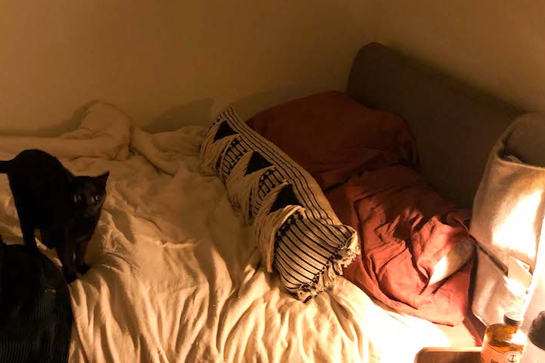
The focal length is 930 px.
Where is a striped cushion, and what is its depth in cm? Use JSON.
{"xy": [279, 207], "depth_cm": 318.8}
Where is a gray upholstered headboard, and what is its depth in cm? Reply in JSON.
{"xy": [433, 116], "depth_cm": 332.2}
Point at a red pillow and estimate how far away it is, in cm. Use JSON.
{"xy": [336, 136], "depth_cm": 357.8}
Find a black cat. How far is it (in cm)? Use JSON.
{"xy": [48, 201], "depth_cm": 305.6}
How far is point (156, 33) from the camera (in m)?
4.237
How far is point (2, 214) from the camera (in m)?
3.457
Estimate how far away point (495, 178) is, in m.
2.767
